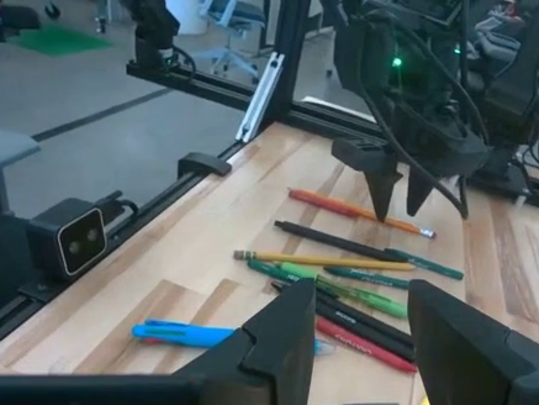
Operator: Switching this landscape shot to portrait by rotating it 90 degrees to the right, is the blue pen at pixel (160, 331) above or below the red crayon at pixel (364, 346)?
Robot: Above
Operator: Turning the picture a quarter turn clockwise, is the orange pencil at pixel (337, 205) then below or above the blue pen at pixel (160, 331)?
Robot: Below
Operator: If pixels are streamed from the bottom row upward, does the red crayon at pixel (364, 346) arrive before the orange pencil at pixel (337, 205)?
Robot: Yes
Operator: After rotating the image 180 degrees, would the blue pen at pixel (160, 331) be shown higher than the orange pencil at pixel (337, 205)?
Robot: Yes
